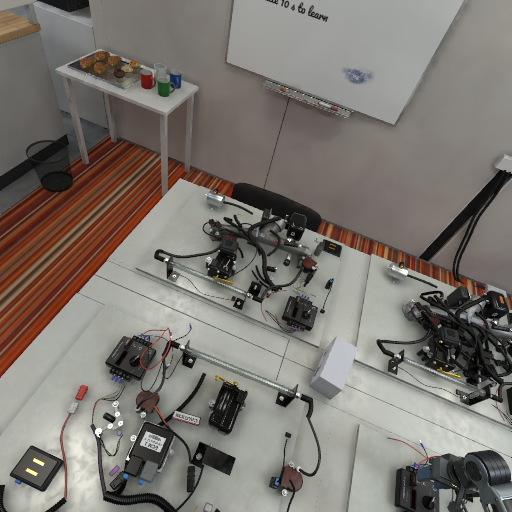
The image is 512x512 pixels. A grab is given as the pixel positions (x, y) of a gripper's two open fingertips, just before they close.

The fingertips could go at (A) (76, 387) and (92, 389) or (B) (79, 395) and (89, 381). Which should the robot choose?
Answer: A

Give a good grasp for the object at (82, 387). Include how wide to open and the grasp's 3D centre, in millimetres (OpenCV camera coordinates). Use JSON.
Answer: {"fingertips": [[73, 391], [90, 394]], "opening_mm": 49, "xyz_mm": [-530, 417, 1014]}

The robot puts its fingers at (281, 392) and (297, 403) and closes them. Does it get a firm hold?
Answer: Yes

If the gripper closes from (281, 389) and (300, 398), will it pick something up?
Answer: Yes

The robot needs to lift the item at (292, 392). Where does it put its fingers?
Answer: [[289, 407], [294, 381]]

